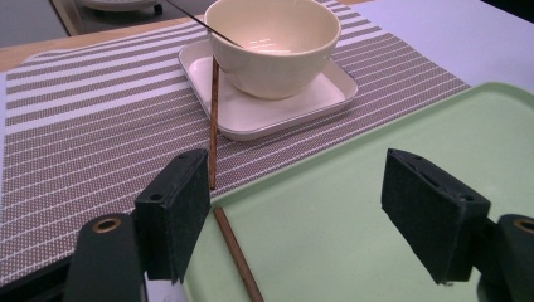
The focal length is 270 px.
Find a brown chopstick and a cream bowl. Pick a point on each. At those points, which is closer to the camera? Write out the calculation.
Brown chopstick: at (249, 282), depth ≈ 15.9 cm
Cream bowl: at (284, 32), depth ≈ 29.1 cm
Compare the depths: 15.9 < 29.1
Answer: brown chopstick
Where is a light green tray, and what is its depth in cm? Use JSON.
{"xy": [326, 251], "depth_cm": 17.7}
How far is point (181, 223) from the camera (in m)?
0.075
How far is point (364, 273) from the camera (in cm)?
17.0
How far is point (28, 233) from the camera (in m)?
0.174
